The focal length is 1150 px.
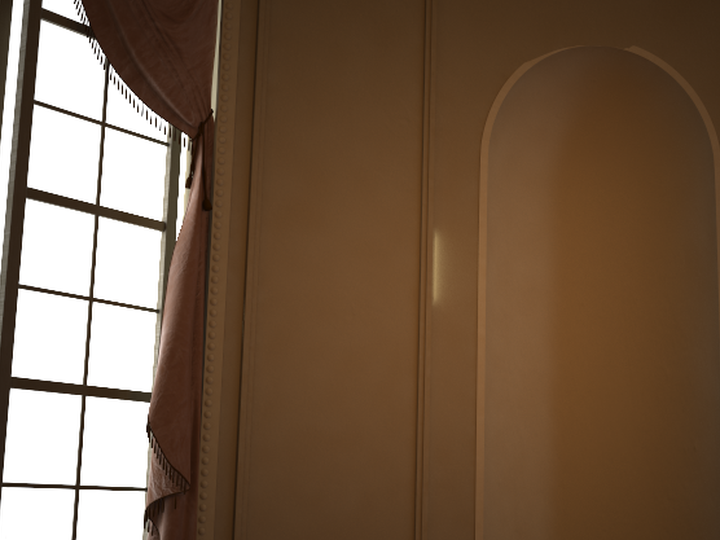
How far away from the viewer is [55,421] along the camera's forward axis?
150 inches

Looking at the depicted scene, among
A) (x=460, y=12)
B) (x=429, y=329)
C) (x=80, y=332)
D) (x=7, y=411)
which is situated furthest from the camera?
(x=460, y=12)

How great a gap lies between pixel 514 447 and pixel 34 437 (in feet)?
6.12

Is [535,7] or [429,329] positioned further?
[535,7]

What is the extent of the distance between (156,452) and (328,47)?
1632 mm

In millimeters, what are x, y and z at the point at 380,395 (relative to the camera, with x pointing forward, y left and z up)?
(4158, -74, -456)

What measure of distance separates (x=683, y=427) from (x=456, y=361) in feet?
3.29

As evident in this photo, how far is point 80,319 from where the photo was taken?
3934mm

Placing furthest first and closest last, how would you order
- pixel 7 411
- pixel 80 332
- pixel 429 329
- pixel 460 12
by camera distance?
pixel 460 12
pixel 429 329
pixel 80 332
pixel 7 411

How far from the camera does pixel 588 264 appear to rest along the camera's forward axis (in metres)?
4.84

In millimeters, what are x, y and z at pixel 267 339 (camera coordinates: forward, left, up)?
(4066, 323, -247)

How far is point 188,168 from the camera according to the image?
4321 millimetres

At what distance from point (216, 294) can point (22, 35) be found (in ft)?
3.48

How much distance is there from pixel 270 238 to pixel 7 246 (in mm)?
888

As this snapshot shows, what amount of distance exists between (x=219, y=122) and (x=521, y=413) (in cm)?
167

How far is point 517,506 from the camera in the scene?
4.54 meters

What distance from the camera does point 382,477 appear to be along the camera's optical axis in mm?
4100

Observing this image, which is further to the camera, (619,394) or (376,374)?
(619,394)

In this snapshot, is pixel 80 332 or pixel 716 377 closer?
pixel 80 332

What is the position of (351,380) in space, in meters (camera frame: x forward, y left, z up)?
(4.14, 0.03, -0.40)

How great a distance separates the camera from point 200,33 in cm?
418

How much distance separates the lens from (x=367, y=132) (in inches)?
171

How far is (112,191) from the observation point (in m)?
4.09
